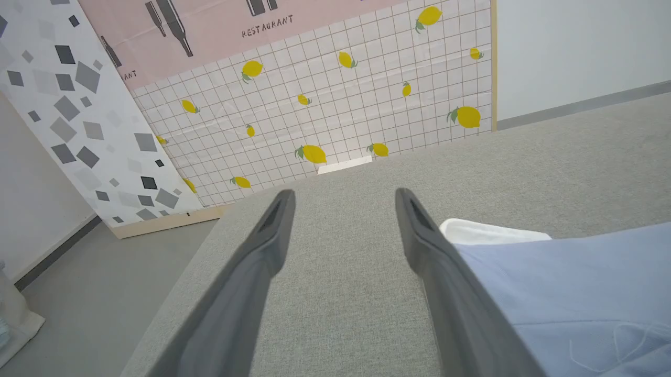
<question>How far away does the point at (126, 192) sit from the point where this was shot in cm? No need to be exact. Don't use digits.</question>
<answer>One hundred eleven centimetres.</answer>
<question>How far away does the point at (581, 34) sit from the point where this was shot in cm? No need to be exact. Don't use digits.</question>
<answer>Ninety-one centimetres.</answer>
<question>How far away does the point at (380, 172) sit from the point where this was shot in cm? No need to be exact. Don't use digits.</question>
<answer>Forty-three centimetres.</answer>
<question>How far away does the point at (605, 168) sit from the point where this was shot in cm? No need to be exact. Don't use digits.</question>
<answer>Twenty-eight centimetres.</answer>
